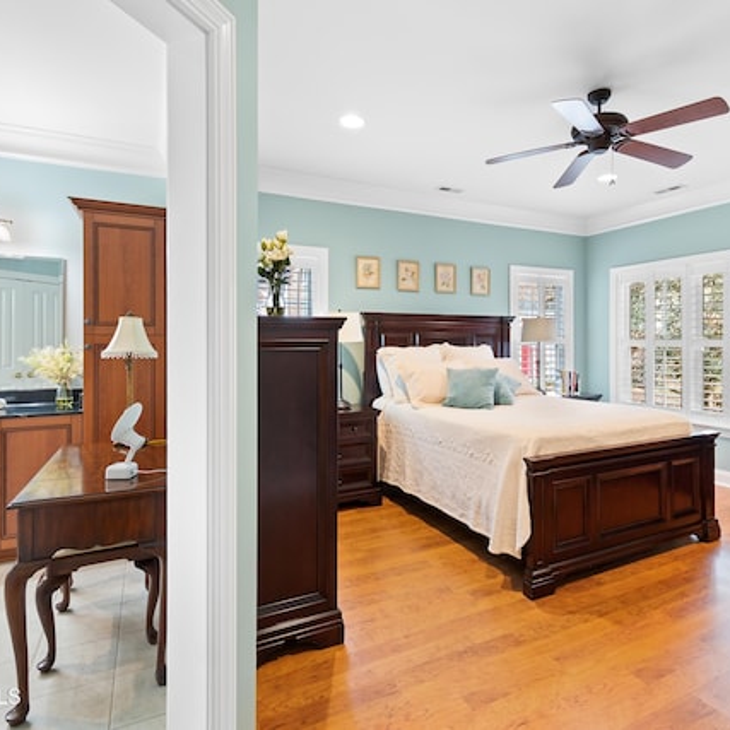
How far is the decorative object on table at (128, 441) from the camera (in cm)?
201.0
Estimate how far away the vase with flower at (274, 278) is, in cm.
221.3
